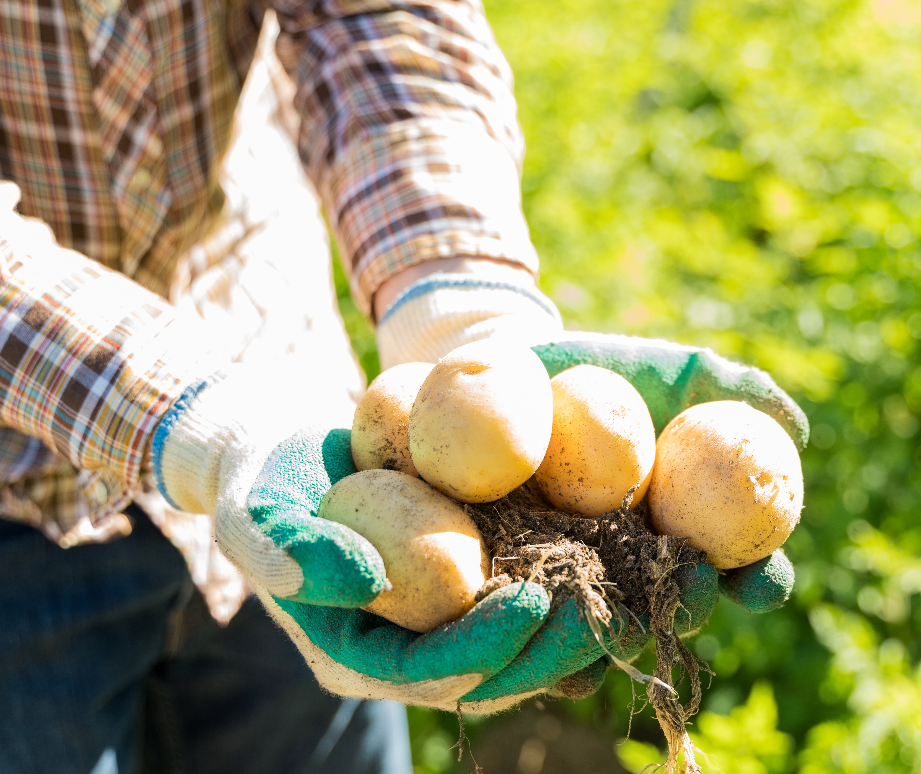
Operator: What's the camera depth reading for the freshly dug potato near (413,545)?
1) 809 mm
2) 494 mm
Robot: 2
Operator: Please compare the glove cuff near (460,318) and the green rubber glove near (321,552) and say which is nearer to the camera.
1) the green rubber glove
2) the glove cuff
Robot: 1
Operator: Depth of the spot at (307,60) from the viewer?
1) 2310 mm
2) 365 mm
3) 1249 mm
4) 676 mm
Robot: 4
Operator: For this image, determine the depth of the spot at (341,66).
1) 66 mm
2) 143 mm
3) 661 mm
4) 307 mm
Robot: 3
